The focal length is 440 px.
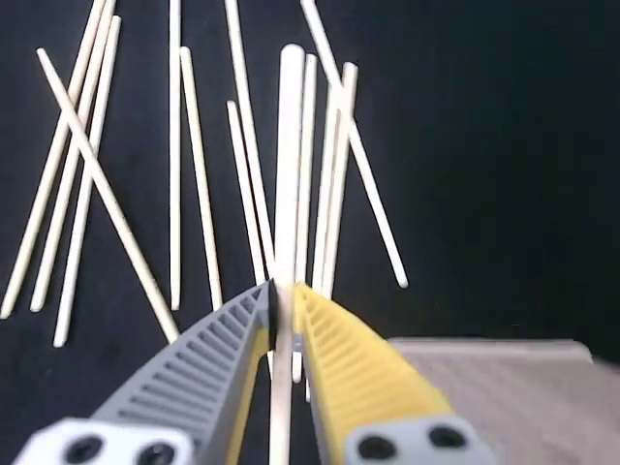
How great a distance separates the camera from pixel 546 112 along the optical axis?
261 mm

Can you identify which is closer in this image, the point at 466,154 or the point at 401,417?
the point at 401,417

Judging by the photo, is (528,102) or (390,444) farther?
(528,102)

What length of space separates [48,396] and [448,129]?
28.5 centimetres

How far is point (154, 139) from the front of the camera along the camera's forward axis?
255 millimetres

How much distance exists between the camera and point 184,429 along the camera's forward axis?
0.080 metres

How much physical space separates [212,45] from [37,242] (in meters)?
0.153

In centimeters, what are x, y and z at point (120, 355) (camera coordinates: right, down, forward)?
(-10.6, 7.6, 26.2)

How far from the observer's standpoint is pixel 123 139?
25.5 centimetres

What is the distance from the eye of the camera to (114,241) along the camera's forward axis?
0.848 feet

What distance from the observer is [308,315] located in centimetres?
12.4

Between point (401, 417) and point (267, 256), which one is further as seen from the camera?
point (267, 256)

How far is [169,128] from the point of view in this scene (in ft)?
0.836

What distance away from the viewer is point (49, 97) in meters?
0.253

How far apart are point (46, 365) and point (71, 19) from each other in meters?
0.200

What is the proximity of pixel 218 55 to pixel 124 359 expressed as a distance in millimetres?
186

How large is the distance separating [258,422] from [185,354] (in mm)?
189

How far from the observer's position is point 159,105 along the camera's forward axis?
9.98 inches

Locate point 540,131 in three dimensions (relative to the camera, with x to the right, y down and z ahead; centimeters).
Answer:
(14.2, -5.6, 26.2)

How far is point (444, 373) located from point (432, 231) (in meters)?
0.087

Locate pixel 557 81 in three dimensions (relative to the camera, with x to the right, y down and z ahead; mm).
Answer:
(152, -85, 260)
